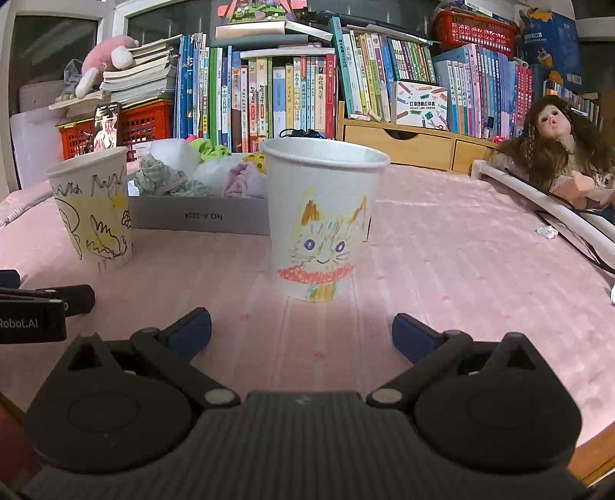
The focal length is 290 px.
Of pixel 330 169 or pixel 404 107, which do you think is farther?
pixel 404 107

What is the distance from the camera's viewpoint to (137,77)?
472mm

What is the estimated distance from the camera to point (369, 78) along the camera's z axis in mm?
546

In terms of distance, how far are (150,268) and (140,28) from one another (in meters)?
0.988

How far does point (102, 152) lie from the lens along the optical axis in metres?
0.196

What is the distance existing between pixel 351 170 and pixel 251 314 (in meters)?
0.097

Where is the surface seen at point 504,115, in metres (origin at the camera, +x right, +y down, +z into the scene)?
(0.477, -0.310, 0.513)

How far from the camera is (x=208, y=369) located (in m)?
0.126

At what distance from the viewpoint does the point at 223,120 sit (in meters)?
0.573

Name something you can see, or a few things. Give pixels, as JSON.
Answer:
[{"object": "brown-haired doll", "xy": [553, 154]}]

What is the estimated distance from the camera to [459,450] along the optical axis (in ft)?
0.119

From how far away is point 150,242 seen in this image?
233 mm

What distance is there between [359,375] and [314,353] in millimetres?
26

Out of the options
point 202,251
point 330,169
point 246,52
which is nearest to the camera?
point 330,169

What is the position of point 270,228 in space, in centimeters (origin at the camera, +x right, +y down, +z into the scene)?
(-2.0, -1.0, 16.9)

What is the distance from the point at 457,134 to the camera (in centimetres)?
51.7

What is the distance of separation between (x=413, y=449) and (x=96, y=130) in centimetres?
72.2

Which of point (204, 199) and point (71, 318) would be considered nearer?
point (71, 318)
